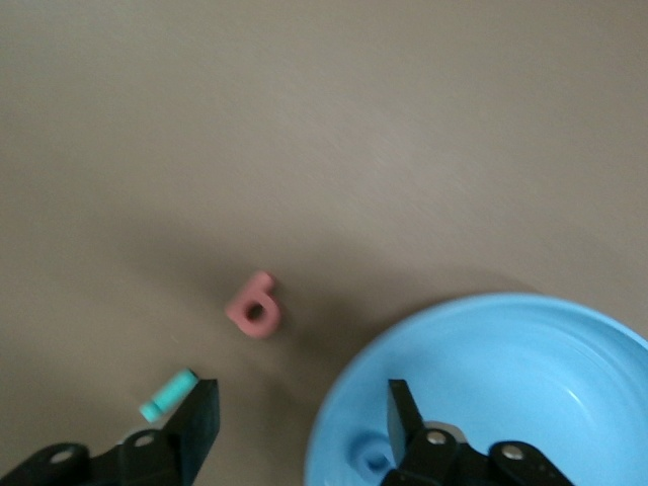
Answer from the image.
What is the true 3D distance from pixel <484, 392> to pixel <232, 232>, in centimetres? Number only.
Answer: 16.1
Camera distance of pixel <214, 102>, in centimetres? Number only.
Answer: 21.3
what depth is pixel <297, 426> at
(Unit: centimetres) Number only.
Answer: 22.1
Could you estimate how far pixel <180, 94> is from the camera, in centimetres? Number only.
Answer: 21.4
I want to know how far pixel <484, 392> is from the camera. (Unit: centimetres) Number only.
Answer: 20.9
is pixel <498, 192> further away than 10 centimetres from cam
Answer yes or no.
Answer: Yes.
